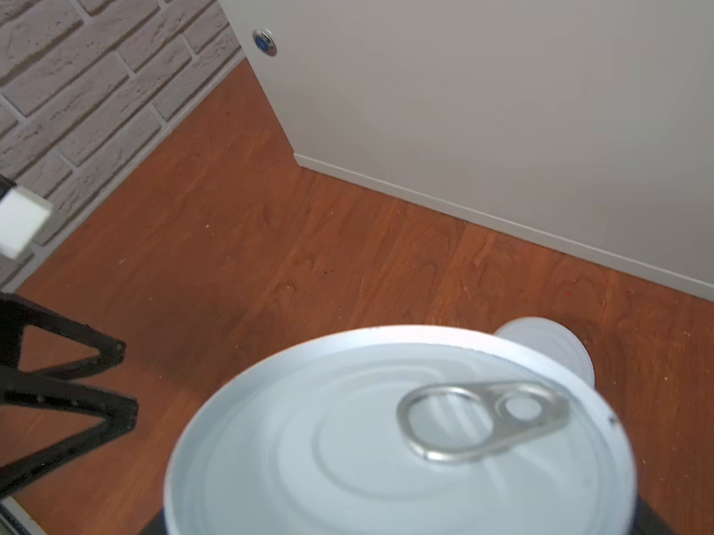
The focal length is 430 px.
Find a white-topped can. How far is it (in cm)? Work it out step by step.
Position in the image: (361, 486)
Endpoints: (168, 473), (634, 473)
Apparent size = 634 − 168 = 466 px
Real size ≈ 7.2 cm
Depth = focal length × real size / apparent size = 430 × 7.2 / 466 = 6.6 cm
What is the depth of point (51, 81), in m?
0.60
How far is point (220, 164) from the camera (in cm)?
61.6
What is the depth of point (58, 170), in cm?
63.7
